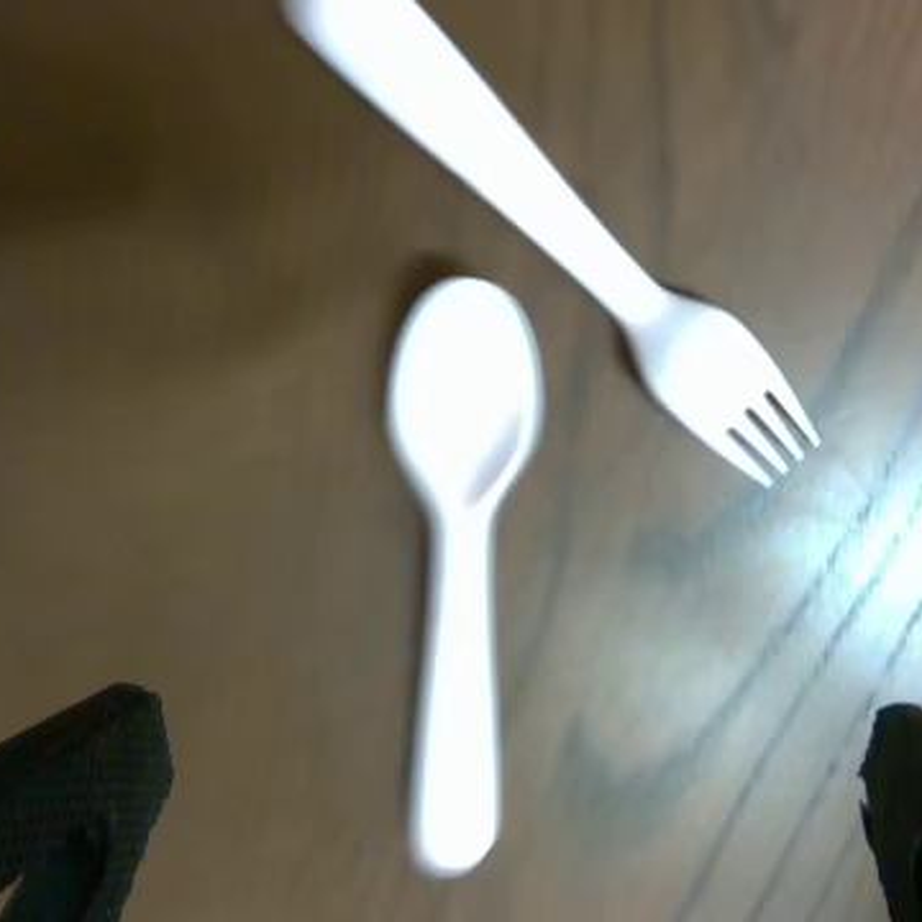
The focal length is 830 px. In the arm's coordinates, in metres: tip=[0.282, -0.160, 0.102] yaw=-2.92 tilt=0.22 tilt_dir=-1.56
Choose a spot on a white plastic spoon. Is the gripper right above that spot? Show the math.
White plastic spoon: at (462, 400)
Where the gripper would land: (491, 508)
Gap right in the picture ≈ -0.006 m
Gap up in the picture ≈ 0.027 m
Picture right, in the arm's axes = (cos(yaw), sin(yaw)) = (cos(-2.92), sin(-2.92)) = (-0.976, -0.220)
Picture up, in the arm's axes = (-sin(yaw), cos(yaw)) = (0.220, -0.976)
Move = gap right × picture right + gap up × picture up = -0.006 × (-0.976, -0.220) + 0.027 × (0.220, -0.976) = (0.012, -0.025) m
Goal = tip + move = (0.282, -0.160) + (0.012, -0.025) = (0.294, -0.185) m
Distance to move = √(0.012² + (-0.025)²) = 0.028 m
Lined up (within 0.02 m)? 0.028 ≥ 0.02, so no
